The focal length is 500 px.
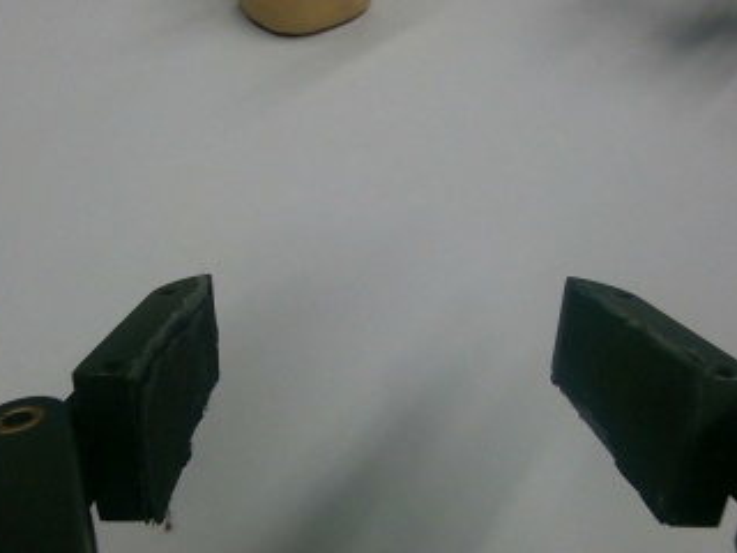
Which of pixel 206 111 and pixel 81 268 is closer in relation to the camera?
pixel 81 268

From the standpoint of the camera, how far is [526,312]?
18.8 cm

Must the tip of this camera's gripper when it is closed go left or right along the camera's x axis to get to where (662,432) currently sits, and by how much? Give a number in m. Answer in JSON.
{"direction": "right", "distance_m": 0.038}

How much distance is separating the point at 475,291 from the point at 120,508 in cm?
14.6

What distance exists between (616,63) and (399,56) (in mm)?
128

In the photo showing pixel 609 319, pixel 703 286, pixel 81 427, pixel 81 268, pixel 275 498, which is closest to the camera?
pixel 81 427

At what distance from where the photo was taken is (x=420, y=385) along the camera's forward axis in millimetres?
166

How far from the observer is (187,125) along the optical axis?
230mm

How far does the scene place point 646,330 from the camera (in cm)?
7.9

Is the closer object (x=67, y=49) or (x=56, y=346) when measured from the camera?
(x=56, y=346)

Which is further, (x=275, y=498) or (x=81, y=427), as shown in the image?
(x=275, y=498)

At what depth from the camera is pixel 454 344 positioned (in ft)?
0.58

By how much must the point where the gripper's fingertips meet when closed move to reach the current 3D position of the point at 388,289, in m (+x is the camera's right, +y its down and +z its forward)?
(0.003, -0.002, 0.074)

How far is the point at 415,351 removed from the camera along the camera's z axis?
173 millimetres

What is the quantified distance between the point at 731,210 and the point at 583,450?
0.15m

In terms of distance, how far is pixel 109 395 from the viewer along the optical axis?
64 millimetres

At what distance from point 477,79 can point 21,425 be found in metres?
0.27

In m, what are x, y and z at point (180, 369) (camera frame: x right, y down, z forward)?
(-0.030, 0.015, 0.078)

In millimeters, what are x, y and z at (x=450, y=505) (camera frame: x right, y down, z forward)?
(23, 66, 145)

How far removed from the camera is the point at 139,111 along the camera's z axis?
0.23m

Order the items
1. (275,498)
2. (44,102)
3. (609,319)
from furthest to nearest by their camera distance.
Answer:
(44,102) > (275,498) > (609,319)

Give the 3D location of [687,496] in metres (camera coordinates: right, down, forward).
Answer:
(0.044, 0.031, 0.072)

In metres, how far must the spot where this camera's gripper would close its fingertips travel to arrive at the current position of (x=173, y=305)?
0.05

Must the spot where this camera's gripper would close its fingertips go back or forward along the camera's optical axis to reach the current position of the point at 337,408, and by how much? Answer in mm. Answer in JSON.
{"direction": "forward", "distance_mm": 45}

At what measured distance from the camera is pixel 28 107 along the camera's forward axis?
22.7 cm

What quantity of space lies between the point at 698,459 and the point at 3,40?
0.34 m
